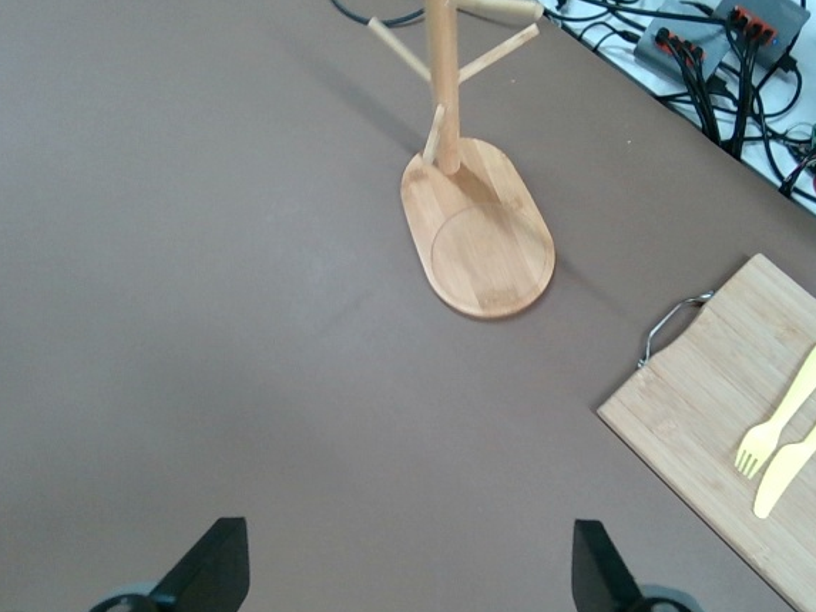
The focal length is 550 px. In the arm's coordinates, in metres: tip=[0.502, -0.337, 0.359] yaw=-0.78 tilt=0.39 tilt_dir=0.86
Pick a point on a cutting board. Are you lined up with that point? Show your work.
Cutting board: at (685, 410)
Spot straight below the gripper: (448, 526)
Gap right in the image ≈ 0.225 m
Gap up in the image ≈ 0.100 m
Image right, in the arm's axes = (cos(yaw), sin(yaw)) = (cos(-0.78), sin(-0.78)) = (0.711, -0.703)
Image up, in the arm's axes = (-sin(yaw), cos(yaw)) = (0.703, 0.711)
Move = gap right * image right + gap up * image up = 0.225 * (0.711, -0.703) + 0.100 * (0.703, 0.711) = (0.230, -0.087) m
Goal = tip + move = (0.502, -0.337) + (0.230, -0.087) = (0.732, -0.424) m
Distance to move = sqrt(0.230^2 + (-0.087)^2) = 0.246 m
Lined up (within 0.02 m)? 0.246 >= 0.02, so no
